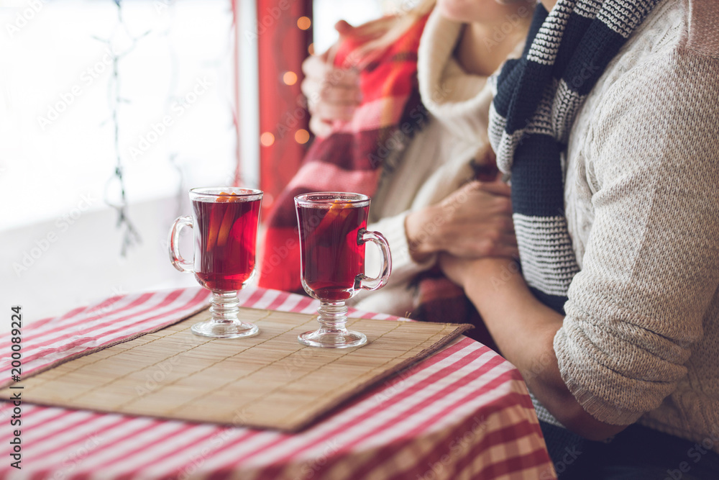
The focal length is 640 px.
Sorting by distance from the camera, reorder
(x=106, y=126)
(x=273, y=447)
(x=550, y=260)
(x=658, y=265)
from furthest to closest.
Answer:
(x=106, y=126)
(x=550, y=260)
(x=658, y=265)
(x=273, y=447)

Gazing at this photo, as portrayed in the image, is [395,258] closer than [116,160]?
Yes

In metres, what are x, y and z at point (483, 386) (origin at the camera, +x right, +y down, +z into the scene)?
(0.13, 0.15, 0.65)

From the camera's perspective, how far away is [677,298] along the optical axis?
2.52 ft

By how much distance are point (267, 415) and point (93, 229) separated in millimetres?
1759

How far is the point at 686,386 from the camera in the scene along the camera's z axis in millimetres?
884

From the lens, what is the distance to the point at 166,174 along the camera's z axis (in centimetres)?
234

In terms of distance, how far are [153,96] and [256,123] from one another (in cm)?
51

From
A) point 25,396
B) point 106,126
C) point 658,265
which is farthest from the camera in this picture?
point 106,126

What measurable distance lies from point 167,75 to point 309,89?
0.73 metres

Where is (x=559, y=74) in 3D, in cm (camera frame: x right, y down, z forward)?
(32, -26, 102)

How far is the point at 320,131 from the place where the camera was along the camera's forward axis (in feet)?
5.49

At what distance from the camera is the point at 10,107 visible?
1665 mm

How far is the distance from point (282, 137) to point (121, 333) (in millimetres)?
1868

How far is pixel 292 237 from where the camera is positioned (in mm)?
1535

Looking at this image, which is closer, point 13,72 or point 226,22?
point 13,72

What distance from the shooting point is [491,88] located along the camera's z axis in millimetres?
1253

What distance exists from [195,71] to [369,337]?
1770 millimetres

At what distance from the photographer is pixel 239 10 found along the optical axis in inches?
96.3

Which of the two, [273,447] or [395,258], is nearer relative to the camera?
[273,447]

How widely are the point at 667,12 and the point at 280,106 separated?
1.87 m

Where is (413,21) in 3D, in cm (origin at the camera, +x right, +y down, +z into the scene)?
(14, -56, 164)

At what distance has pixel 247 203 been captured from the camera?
0.82 metres
